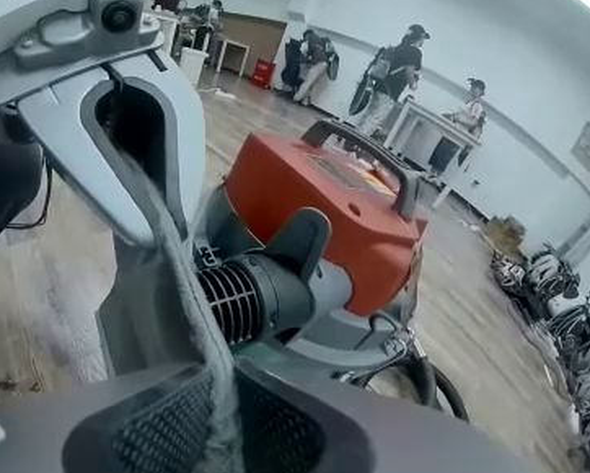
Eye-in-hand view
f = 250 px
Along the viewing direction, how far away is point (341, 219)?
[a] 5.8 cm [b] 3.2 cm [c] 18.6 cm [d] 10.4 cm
c
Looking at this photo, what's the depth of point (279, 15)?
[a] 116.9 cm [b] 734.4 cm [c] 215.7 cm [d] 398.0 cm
d
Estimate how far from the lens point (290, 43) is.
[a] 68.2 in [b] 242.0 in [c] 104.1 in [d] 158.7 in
d
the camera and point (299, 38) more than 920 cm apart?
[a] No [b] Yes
a
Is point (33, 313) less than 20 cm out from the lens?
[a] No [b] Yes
a
